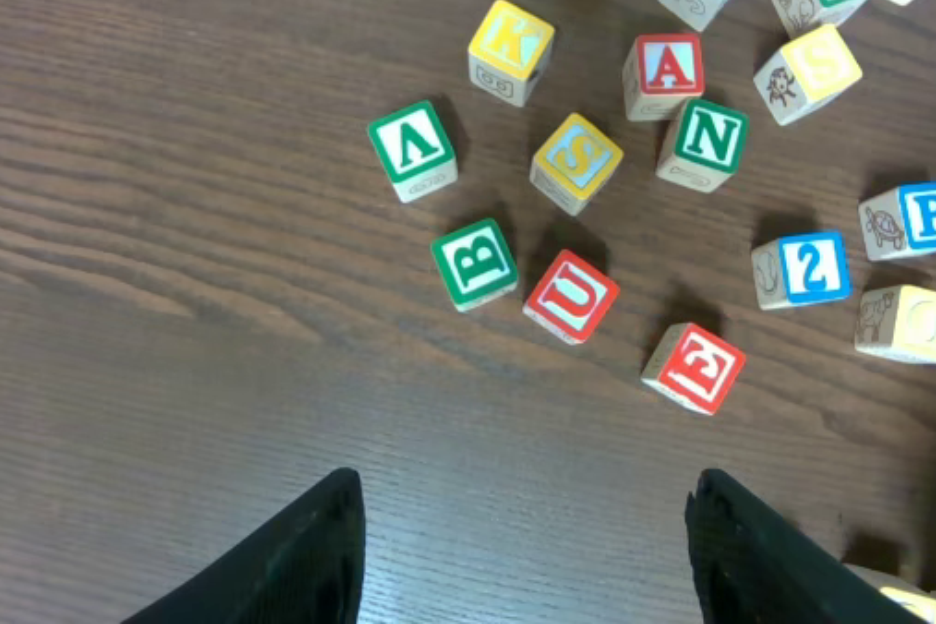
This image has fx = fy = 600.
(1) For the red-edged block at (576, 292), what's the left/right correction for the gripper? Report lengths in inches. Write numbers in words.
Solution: one inch right
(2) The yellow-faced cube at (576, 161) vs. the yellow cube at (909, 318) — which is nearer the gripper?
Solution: the yellow-faced cube
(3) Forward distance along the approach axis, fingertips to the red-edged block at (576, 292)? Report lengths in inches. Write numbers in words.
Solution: six inches
